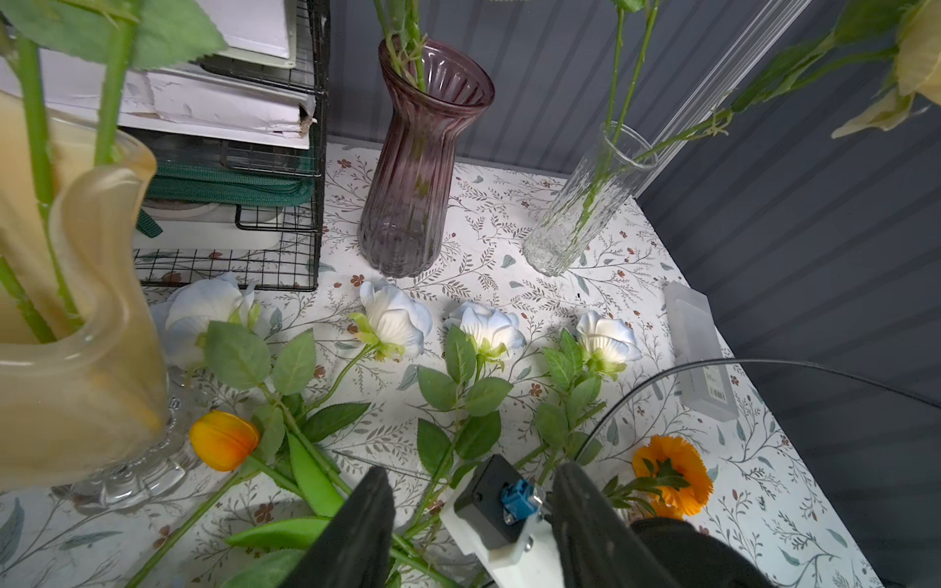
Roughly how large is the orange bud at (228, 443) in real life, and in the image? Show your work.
Real size ≈ 4.2 cm
Edges: (202, 417), (244, 459)
Apparent size = √((244 − 202)² + (459 − 417)²) = 59 px
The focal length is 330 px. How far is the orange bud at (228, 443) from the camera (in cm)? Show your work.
Distance = focal length × real size / apparent size = 330 × 4.2 / 59 = 23.5 cm
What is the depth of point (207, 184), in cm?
26.6
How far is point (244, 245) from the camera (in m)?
0.330
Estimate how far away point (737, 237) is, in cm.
59.7
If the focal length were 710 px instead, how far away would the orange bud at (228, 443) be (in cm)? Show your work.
Distance = focal length × real size / apparent size = 710 × 4.2 / 59 = 50.5 cm
